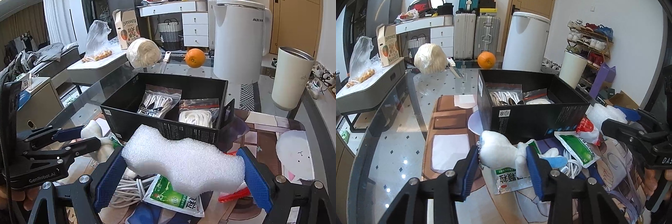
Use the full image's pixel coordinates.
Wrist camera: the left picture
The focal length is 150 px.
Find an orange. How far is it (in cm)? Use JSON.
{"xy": [194, 58], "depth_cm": 43.9}
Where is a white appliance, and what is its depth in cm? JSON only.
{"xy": [238, 42], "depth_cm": 32.3}
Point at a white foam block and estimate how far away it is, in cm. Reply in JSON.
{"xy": [182, 162], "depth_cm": 10.1}
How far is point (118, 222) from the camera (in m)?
0.13
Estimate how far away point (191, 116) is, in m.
0.26
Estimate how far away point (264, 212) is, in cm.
13.3
